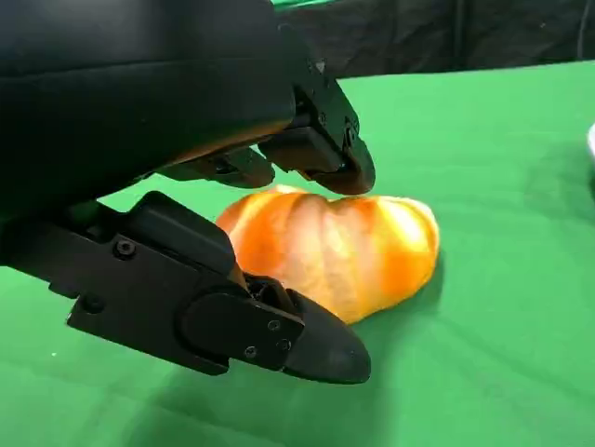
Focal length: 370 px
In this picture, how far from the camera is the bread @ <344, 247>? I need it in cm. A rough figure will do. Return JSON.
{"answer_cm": 14}

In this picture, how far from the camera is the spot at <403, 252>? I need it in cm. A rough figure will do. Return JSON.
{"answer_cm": 15}

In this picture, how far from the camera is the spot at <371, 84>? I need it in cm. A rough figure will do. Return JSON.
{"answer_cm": 50}

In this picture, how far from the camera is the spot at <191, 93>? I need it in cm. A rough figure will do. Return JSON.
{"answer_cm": 7}

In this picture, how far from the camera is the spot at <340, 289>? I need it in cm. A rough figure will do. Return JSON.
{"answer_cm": 14}

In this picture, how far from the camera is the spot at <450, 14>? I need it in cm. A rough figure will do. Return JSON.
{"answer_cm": 80}

